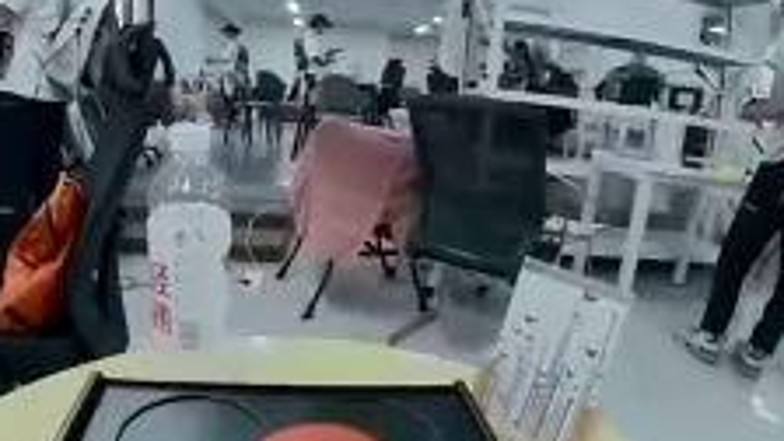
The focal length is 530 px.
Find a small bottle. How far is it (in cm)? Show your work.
Position in the image: (187, 225)
Opposite edges: (189, 124), (189, 351)
Size in the image = 351 - 124 = 227 px
True size ≈ 17.0 cm
Depth = focal length × true size / size in the image = 530 × 17.0 / 227 = 39.7 cm
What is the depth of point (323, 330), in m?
2.13
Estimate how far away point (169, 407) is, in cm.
30.5
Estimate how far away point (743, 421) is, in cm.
168.5
